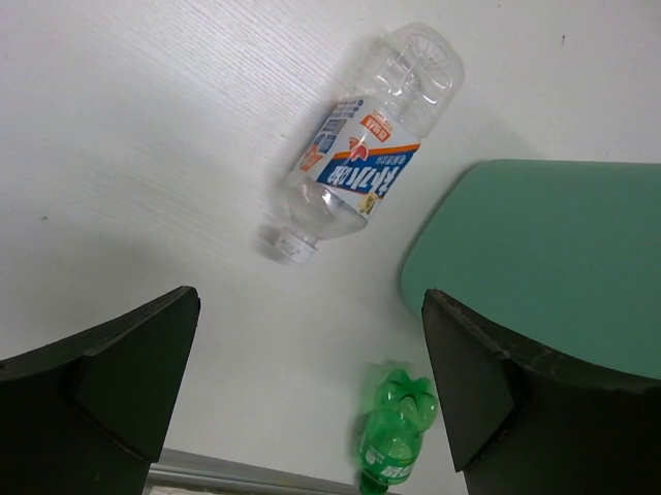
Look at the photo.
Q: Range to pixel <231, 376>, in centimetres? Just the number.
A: 37.2
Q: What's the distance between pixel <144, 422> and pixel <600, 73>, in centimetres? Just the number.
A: 53.0
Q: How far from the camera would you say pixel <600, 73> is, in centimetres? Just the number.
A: 43.1
